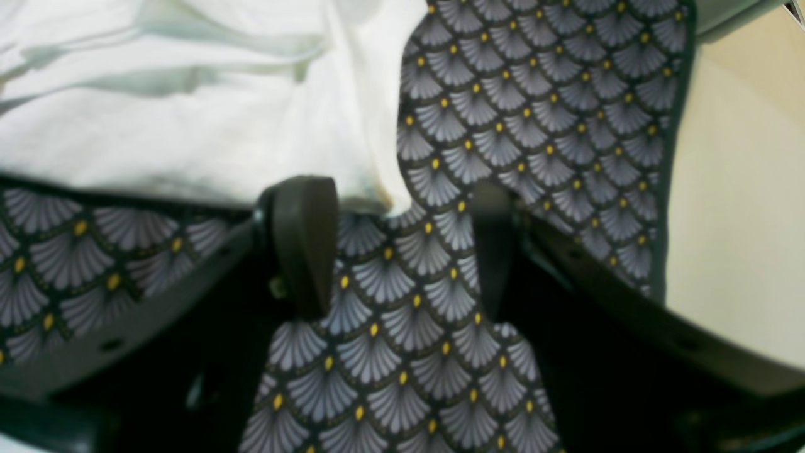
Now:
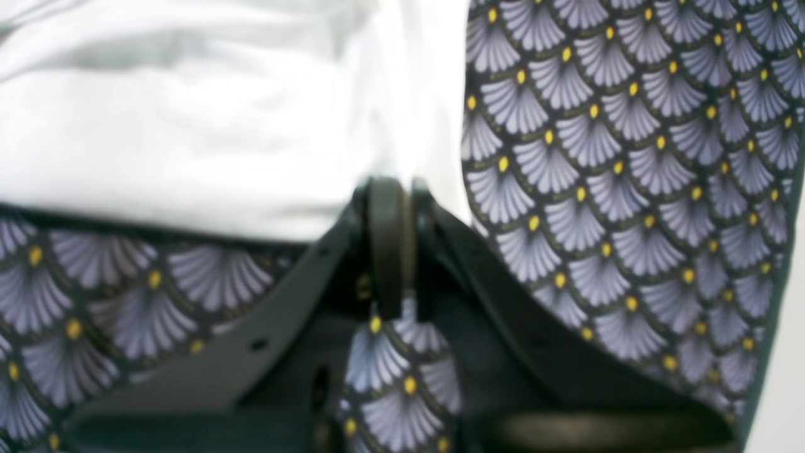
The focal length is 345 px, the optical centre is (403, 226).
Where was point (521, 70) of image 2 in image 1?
[443, 98]
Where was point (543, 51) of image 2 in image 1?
[459, 86]
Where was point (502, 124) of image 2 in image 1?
[432, 135]
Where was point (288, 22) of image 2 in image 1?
[276, 65]
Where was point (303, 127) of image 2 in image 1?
[287, 135]
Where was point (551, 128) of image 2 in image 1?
[468, 138]
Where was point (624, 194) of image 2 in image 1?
[525, 184]
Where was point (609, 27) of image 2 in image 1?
[505, 69]
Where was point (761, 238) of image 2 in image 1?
[633, 217]
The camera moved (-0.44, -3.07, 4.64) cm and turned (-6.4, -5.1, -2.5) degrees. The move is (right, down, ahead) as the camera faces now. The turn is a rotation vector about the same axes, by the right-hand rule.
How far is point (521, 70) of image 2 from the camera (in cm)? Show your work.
Same point in image 1: (443, 98)
Lens distortion: small
Corrected for the turn = (443, 98) rotated by (6.4, 5.1, 2.5) degrees = (484, 52)
Parallax in x = 484 - 521 = -37 px
Pixels from centre = 484 - 403 = 81 px
Depth = (focal length · move right - pixels from centre · move ahead) / parallax = (345 · (-0.44) - 81 · 4.64) / (-37) = (-151.8 - 375.84) / (-37) = -527.64 / (-37) = 14.3 cm
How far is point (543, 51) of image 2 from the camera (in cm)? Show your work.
Same point in image 1: (459, 86)
Lens distortion: small
Corrected for the turn = (459, 86) rotated by (6.4, 5.1, 2.5) degrees = (503, 39)
Parallax in x = 503 - 543 = -40 px
Pixels from centre = 503 - 403 = 100 px
Depth = (focal length · move right - pixels from centre · move ahead) / parallax = (345 · (-0.44) - 100 · 4.64) / (-40) = (-151.8 - 464) / (-40) = -615.8 / (-40) = 15.4 cm
